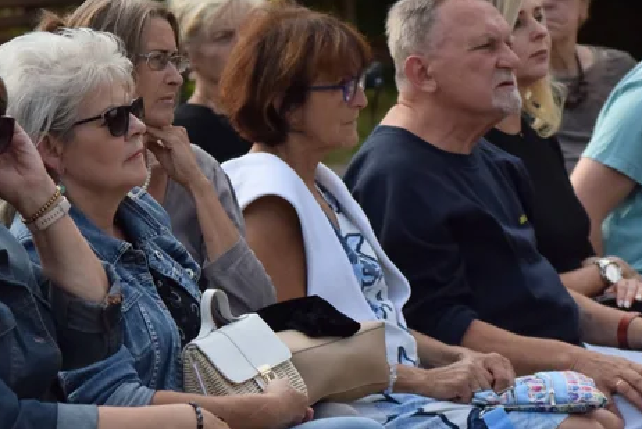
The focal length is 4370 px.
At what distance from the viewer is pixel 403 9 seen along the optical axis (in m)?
12.0

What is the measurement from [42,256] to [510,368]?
86.8 inches

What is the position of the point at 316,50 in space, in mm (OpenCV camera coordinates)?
(-12, -412, 11001)

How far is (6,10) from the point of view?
99.8ft

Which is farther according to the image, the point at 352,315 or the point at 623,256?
the point at 623,256

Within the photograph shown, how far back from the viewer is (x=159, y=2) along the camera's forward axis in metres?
11.4

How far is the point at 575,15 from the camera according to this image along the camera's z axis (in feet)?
50.2

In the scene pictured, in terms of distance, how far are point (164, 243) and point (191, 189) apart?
0.62 meters

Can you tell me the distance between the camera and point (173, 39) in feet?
36.8

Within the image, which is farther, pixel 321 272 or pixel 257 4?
pixel 257 4

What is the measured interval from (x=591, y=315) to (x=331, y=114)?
5.26ft

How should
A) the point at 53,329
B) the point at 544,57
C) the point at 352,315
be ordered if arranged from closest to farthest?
the point at 53,329
the point at 352,315
the point at 544,57

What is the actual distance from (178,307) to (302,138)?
50.2 inches

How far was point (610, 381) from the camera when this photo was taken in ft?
36.8

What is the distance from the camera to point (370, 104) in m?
31.5

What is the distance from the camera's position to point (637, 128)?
1328cm

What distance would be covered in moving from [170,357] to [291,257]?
150 cm

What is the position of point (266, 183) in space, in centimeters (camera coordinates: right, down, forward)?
(-14, -8, 1093)

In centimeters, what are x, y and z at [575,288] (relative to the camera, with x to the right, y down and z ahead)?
(74, 21, 1263)

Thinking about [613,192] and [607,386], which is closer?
[607,386]

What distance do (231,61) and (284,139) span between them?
0.83 feet

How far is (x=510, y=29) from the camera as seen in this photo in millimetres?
12292

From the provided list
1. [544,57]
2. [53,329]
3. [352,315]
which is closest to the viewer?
[53,329]
